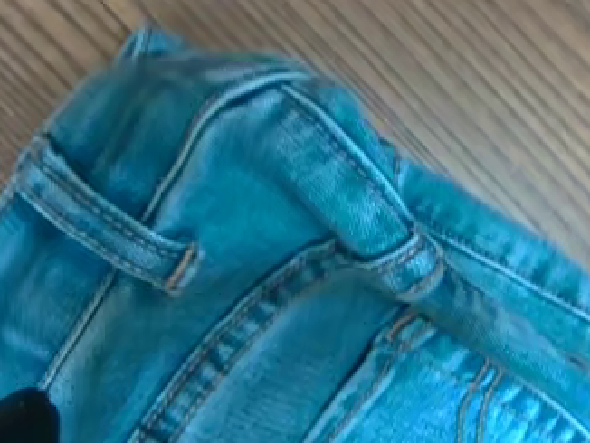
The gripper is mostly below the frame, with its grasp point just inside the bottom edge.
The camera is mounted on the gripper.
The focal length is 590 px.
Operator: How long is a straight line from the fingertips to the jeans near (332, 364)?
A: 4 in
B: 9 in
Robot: A
